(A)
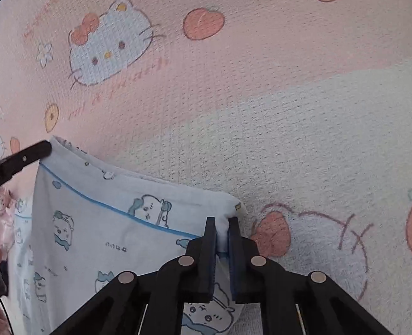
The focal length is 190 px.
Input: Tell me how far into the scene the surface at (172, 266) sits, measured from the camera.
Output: 7.9 cm
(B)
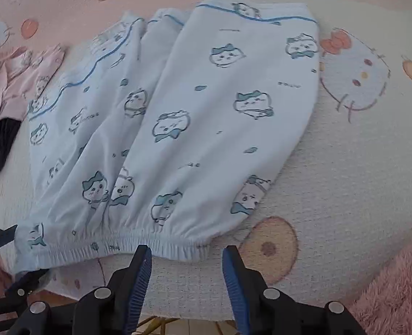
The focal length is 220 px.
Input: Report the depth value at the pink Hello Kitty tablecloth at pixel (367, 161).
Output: 20.9 cm
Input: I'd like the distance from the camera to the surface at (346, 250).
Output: 18.7 cm
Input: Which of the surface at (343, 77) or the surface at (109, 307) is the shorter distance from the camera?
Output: The surface at (109, 307)
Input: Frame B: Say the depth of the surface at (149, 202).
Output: 21.3 cm
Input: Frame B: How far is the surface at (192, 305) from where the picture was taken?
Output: 19.7 cm
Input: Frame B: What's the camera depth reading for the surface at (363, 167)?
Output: 20.9 cm
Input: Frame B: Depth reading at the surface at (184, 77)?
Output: 24.5 cm
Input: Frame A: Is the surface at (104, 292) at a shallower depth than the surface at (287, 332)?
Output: No
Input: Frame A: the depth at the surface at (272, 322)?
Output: 4.6 cm
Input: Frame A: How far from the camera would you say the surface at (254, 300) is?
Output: 6.7 cm
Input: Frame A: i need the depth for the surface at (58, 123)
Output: 32.9 cm
